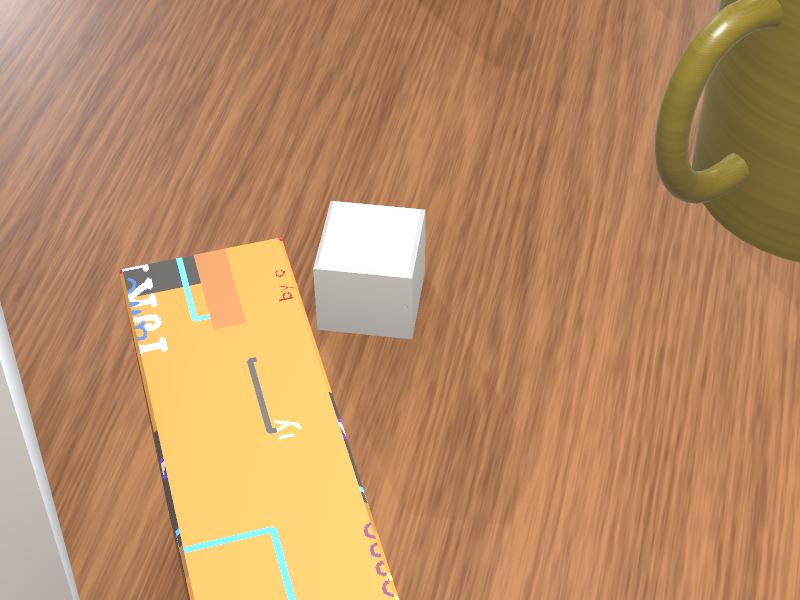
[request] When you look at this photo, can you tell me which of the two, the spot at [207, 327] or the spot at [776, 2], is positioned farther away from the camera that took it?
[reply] The spot at [776, 2].
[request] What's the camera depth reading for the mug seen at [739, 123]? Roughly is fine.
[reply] About 469 millimeters.
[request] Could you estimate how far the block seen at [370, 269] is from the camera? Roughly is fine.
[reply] About 446 millimeters.
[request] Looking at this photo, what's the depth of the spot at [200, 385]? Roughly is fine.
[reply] About 332 millimeters.
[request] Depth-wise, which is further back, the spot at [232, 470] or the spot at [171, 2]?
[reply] The spot at [171, 2].
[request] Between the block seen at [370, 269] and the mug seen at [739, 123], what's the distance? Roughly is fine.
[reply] About 124 millimeters.
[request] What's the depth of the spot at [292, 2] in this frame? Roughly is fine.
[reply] About 585 millimeters.
